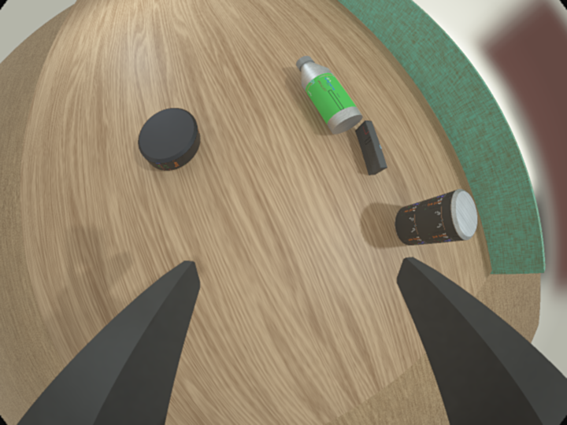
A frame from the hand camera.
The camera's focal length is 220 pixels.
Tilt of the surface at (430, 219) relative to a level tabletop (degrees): 90 degrees
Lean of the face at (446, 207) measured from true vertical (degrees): 0 degrees
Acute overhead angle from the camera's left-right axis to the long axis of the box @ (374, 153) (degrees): 79 degrees
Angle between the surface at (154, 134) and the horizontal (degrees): 0 degrees
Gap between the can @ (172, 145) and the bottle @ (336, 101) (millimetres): 174 mm
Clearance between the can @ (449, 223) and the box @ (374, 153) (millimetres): 69 mm
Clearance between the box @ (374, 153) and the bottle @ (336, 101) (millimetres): 4 mm
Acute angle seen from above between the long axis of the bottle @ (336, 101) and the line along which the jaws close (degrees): 64 degrees
